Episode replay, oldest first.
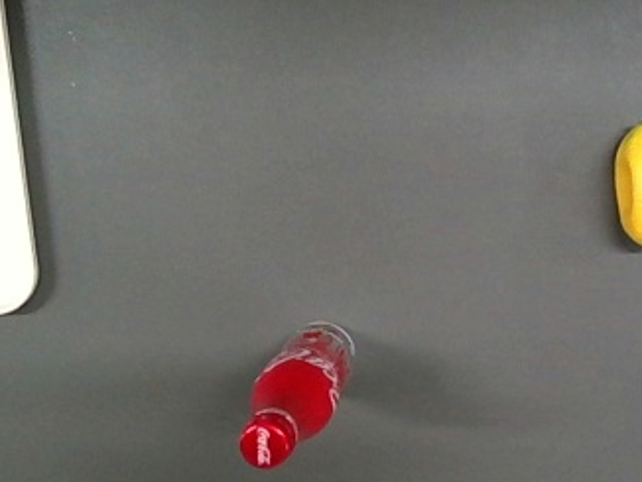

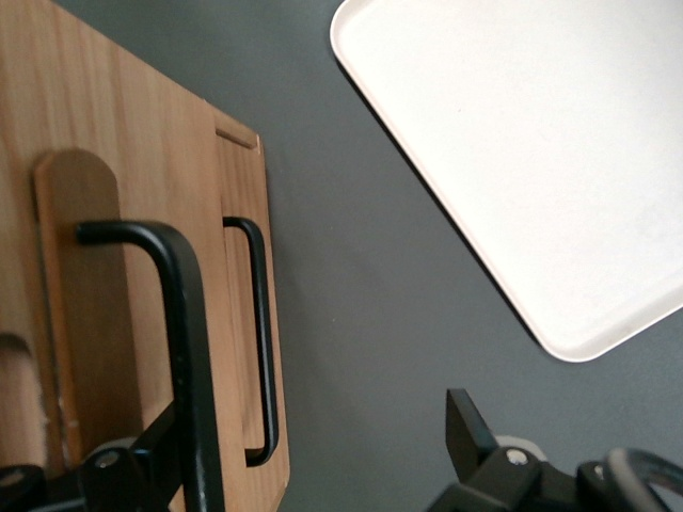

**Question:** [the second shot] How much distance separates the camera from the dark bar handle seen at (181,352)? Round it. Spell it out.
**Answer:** twelve centimetres

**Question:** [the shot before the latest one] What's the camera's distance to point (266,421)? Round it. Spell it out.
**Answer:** forty-one centimetres

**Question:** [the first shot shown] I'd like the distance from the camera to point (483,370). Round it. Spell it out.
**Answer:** fifty-seven centimetres

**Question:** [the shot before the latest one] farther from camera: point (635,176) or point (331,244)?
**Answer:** point (331,244)

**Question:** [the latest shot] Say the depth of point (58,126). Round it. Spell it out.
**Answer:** fourteen centimetres

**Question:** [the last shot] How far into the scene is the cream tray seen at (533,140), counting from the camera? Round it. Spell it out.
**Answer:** thirty-six centimetres

